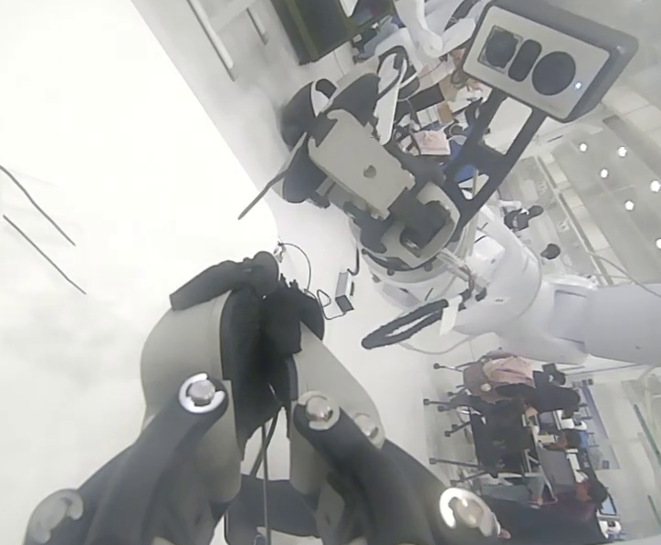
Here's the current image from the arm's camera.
From the surface at (421,173) to the surface at (108,342) it is 298 mm.
From the surface at (341,321) to the surface at (483,404) it is 1852 mm.
From the surface at (258,283) to the surface at (153,122) it is 448 mm.
The estimated depth of the surface at (108,342) from the camera is 336 mm.
The distance from the camera to the surface at (258,283) is 134 mm.
Comparing the surface at (421,173) with the surface at (341,321), the nearer to the camera is the surface at (421,173).
The distance from the camera to the surface at (483,404) comes out to 3587 mm.
